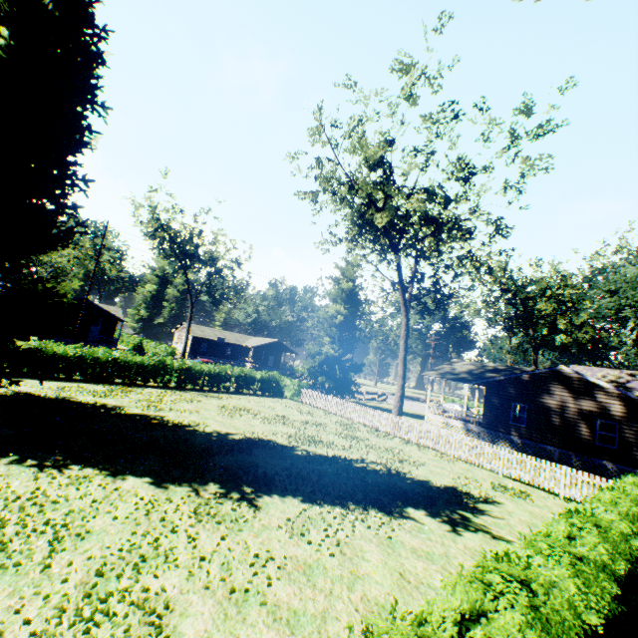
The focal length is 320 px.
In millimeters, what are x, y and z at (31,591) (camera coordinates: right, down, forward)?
(-4205, 3986, 4664)

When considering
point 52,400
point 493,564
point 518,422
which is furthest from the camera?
point 518,422

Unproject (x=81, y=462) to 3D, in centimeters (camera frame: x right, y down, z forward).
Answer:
(-681, 410, 914)

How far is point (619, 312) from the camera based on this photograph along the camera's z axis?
26547mm

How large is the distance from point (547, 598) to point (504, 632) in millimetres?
1414

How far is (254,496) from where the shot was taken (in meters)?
8.83

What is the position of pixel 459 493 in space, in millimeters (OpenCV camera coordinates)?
(5379, 6718, 12250)

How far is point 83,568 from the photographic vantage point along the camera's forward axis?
524 centimetres

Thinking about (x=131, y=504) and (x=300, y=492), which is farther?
(x=300, y=492)

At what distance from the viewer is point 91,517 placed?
6.65 meters

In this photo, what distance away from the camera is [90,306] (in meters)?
41.7

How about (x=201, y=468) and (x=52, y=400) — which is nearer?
(x=201, y=468)

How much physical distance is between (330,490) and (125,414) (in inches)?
411

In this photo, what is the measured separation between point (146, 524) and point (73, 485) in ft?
8.39

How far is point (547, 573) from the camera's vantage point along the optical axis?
4.17 m

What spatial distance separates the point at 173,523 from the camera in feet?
22.3

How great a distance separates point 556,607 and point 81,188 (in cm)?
1941

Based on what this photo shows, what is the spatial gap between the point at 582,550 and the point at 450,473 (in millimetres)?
10094

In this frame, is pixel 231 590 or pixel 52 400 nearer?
pixel 231 590

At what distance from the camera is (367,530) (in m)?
8.18

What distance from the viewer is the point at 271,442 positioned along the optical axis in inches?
571

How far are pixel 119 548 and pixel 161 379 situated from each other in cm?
2015

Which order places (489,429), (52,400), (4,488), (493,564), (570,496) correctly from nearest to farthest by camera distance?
(493,564) < (4,488) < (570,496) < (52,400) < (489,429)
